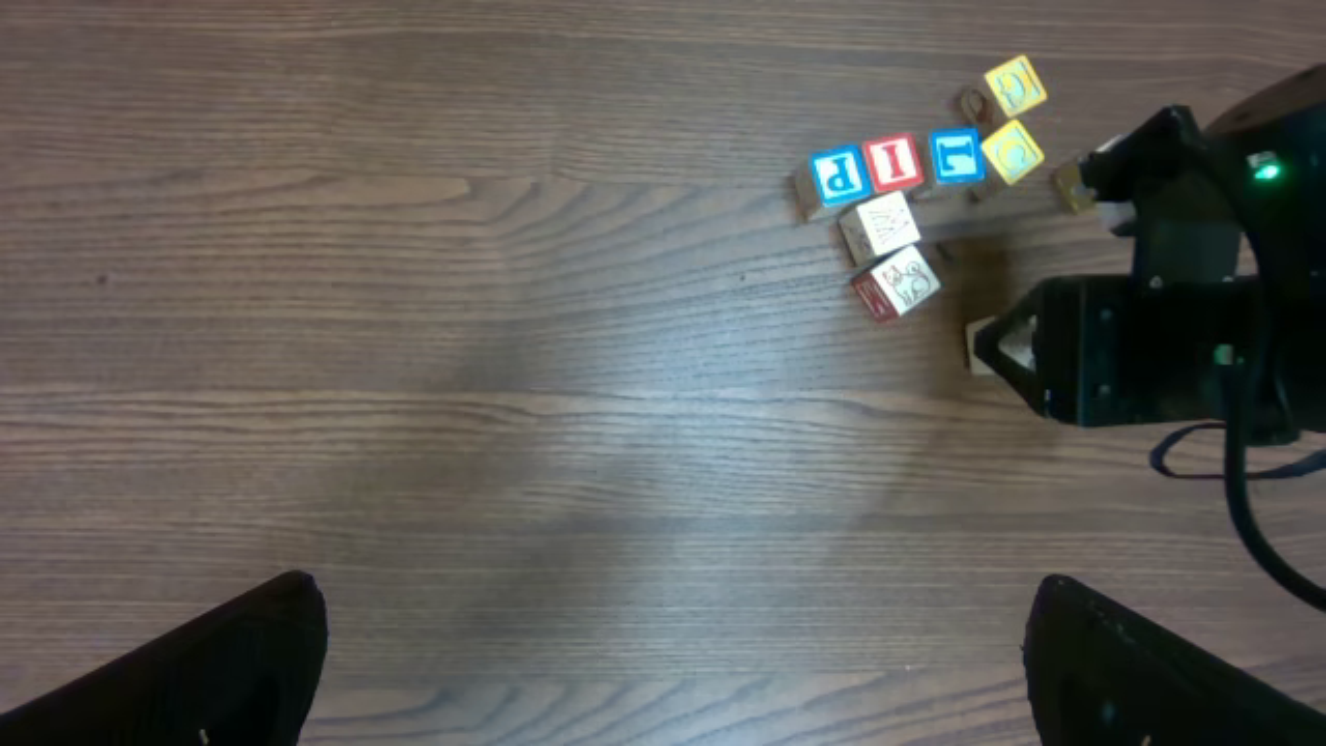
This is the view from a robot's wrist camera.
Question: I'm curious, is the block @ [877, 224] wider than 8 centimeters? Answer yes or no.
Answer: No.

Question: To get the yellow cube @ [1016, 83] onto the block @ [877, 224], is the required image direction down or up?
Answer: down

Question: Is it left or right that the block @ [877, 224] needs to move in order to be horizontally centred in the image?
Answer: left

Question: With the gripper camera fixed, should the yellow cube @ [1016, 83] be shifted right or left to centre it horizontally?
Answer: left

